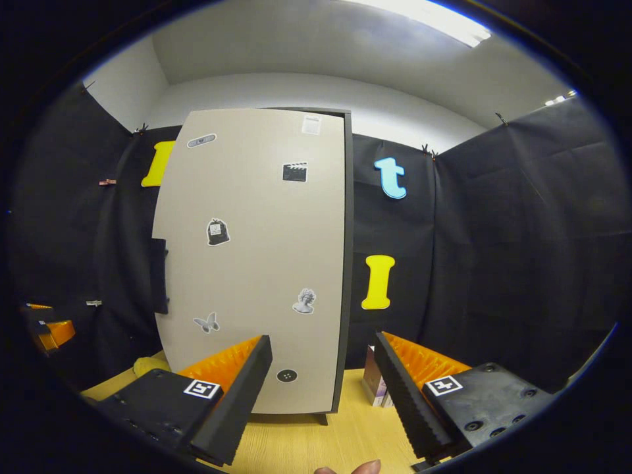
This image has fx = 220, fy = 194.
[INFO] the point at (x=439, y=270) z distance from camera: 0.99 m
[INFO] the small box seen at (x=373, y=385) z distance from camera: 0.50 m
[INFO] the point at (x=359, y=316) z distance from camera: 0.95 m
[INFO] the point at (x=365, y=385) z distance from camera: 0.56 m
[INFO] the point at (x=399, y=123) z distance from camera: 1.17 m
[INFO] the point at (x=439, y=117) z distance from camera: 1.26 m
